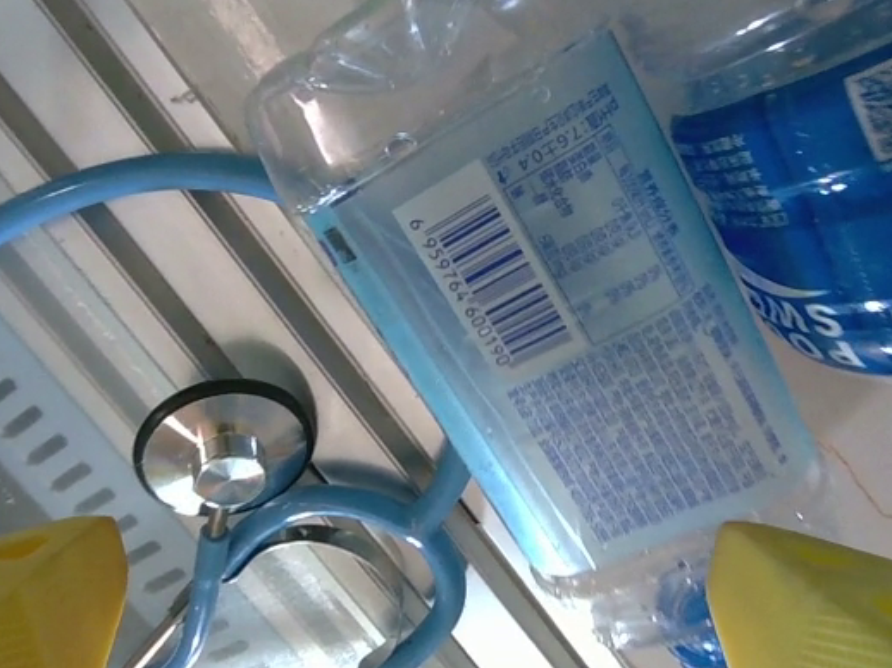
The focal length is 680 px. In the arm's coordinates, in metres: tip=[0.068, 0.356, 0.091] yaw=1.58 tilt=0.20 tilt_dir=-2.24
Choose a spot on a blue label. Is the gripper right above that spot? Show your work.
Blue label: pixel (827, 176)
Going straight down, the gripper lands at: (439, 460)
Offset right in the image: about 0.050 m
Offset up in the image: about 0.051 m
Image right, in the arm's axes = (cos(yaw), sin(yaw)) = (cos(1.58), sin(1.58)) = (-0.009, 1.000)
Image up, in the arm's axes = (-sin(yaw), cos(yaw)) = (-1.000, -0.009)
Move = offset right * image right + offset up * image up = 0.050 * (-0.009, 1.000) + 0.051 * (-1.000, -0.009) = (-0.051, 0.050) m
Goal = tip + move = (0.068, 0.356) + (-0.051, 0.050) = (0.017, 0.406) m
Distance to move = sqrt((-0.051)^2 + 0.050^2) = 0.071 m
Lined up (within 0.02 m)? 0.071 >= 0.02, so no
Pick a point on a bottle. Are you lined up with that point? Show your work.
Bottle: pixel (464, 142)
Going straight down, the gripper lands at: (439, 460)
Offset right in the image: about 0.003 m
Offset up in the image: about 0.054 m
Image right, in the arm's axes = (cos(yaw), sin(yaw)) = (cos(1.58), sin(1.58)) = (-0.009, 1.000)
Image up, in the arm's axes = (-sin(yaw), cos(yaw)) = (-1.000, -0.009)
Move = offset right * image right + offset up * image up = 0.003 * (-0.009, 1.000) + 0.054 * (-1.000, -0.009) = (-0.054, 0.003) m
Goal = tip + move = (0.068, 0.356) + (-0.054, 0.003) = (0.014, 0.359) m
Distance to move = sqrt((-0.054)^2 + 0.003^2) = 0.054 m
Lined up (within 0.02 m)? 0.054 >= 0.02, so no
